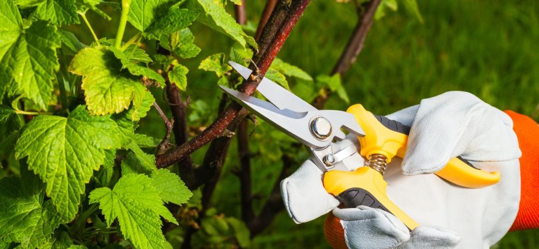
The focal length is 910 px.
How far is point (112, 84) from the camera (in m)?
0.547
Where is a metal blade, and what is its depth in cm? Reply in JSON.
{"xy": [297, 119], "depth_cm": 61.1}
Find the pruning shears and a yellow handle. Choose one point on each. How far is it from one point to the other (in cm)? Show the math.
Pruning shears: at (369, 139), depth ≈ 62.8 cm
Yellow handle: at (398, 148), depth ≈ 63.3 cm
Gap across the image ≈ 2.1 cm
Depth gap = 63.3 - 62.8 = 0.5 cm
Straight-line distance = √(gap across the image² + depth gap²) = √(2.1² + 0.5²) = 2.2 cm
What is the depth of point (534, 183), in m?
0.680
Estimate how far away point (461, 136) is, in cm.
61.9
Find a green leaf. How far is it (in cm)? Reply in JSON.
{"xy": [67, 153], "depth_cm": 54.1}
